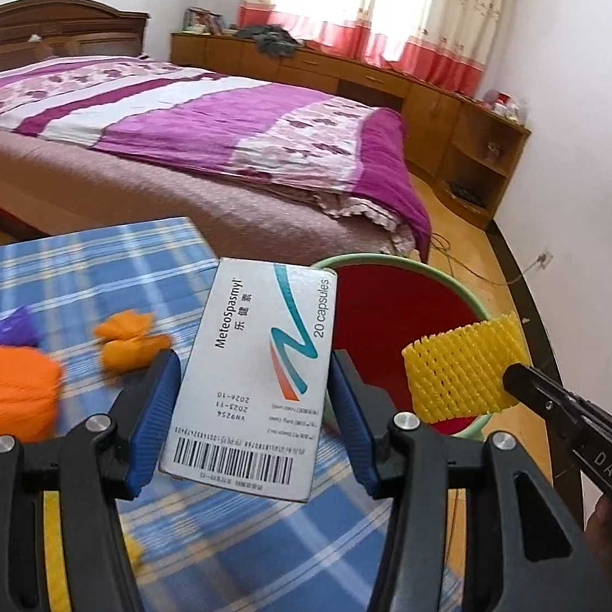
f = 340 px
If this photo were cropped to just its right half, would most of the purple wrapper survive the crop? no
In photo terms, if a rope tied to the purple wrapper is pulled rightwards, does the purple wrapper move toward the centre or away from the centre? toward the centre
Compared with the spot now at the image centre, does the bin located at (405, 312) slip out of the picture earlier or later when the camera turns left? earlier
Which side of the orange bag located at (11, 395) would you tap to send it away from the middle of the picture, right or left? right
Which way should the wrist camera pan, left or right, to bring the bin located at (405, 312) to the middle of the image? right
